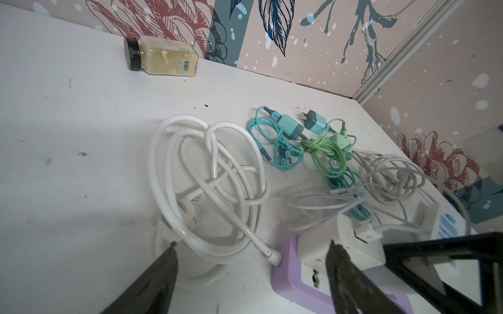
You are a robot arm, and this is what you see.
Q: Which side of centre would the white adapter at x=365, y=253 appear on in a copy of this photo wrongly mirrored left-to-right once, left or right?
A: Left
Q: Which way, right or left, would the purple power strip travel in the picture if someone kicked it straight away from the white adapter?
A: Left
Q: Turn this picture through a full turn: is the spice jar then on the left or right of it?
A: Left
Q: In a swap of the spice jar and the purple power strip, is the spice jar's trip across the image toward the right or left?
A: Right
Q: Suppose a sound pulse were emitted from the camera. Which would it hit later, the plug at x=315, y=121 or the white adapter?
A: The plug
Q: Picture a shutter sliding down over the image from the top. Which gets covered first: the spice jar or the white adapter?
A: The spice jar
